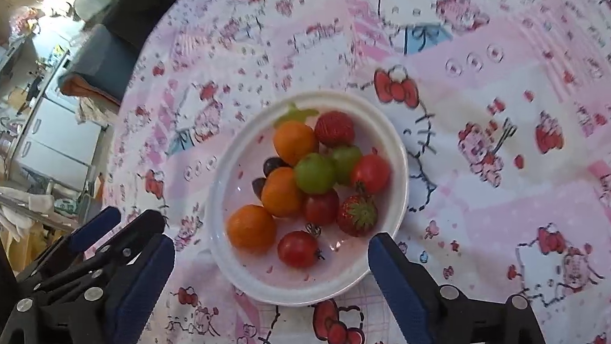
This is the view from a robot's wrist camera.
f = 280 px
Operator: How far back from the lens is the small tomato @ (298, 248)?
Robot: 8.3 inches
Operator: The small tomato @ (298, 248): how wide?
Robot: 1.3 inches
